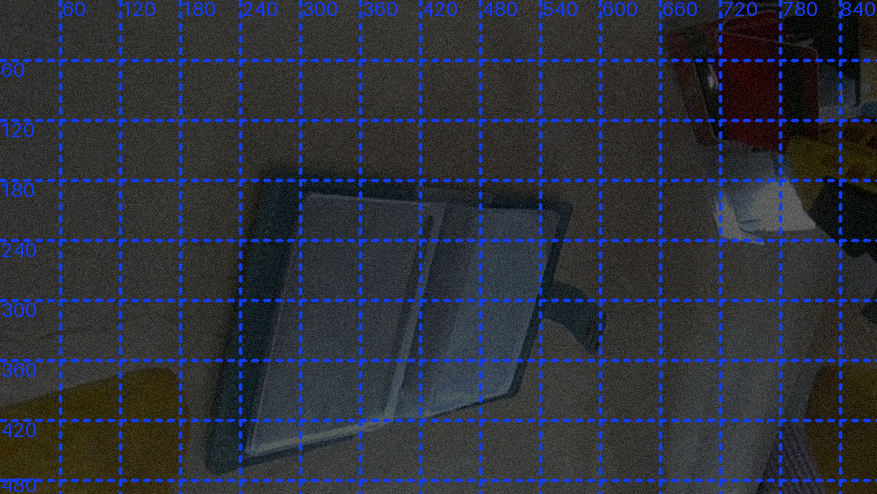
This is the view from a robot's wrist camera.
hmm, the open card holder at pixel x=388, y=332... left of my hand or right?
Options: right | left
left
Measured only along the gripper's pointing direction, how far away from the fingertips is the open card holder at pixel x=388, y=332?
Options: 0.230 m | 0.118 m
0.118 m
